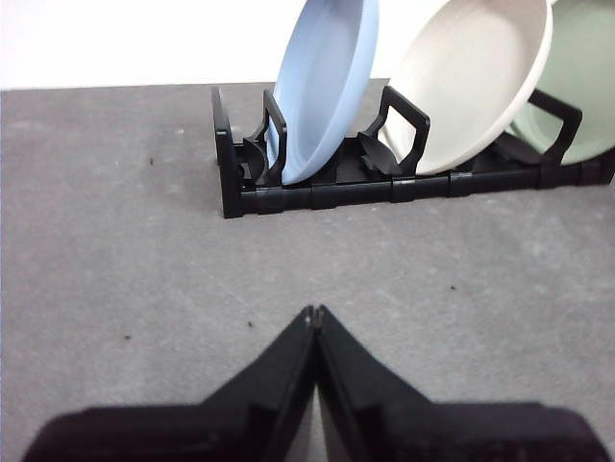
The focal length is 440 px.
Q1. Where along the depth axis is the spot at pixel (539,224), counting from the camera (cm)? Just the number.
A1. 39.1

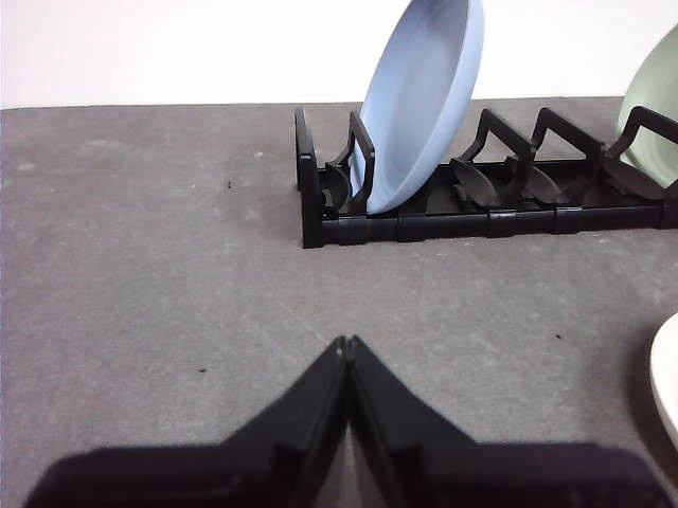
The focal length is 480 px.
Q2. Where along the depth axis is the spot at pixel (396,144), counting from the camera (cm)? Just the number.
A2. 42.8

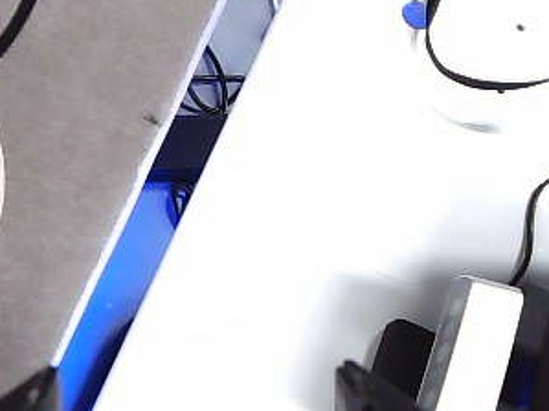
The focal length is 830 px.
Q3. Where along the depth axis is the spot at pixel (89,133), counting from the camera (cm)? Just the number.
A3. 44.2

